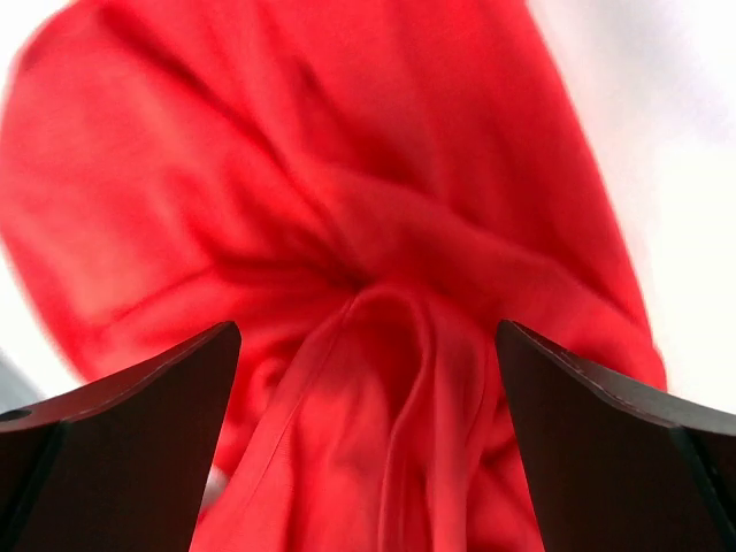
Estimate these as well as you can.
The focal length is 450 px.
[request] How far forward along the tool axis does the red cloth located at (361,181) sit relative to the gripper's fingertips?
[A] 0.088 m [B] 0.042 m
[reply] B
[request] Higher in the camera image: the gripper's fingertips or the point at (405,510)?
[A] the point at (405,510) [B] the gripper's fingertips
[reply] B
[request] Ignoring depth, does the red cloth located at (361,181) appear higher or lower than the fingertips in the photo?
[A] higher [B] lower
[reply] A
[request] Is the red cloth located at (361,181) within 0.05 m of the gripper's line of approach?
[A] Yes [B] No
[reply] A
